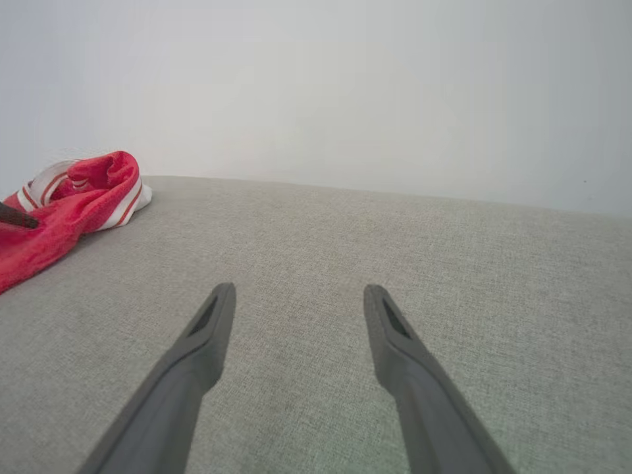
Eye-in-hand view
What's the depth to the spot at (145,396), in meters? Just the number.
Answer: 0.065
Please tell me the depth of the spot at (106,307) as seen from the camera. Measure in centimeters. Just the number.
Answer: 23.3
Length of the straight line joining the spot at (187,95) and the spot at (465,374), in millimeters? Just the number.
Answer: 656
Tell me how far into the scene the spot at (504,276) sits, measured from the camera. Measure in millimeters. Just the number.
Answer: 215
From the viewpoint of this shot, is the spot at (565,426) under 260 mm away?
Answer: Yes
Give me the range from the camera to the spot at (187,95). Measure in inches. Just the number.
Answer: 24.3
